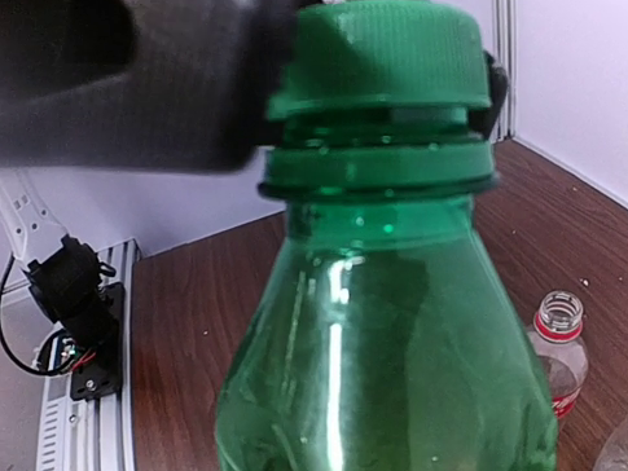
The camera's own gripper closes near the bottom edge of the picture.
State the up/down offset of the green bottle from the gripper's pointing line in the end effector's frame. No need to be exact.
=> up 4 cm
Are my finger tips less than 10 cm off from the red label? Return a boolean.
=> false
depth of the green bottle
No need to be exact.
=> about 5 cm
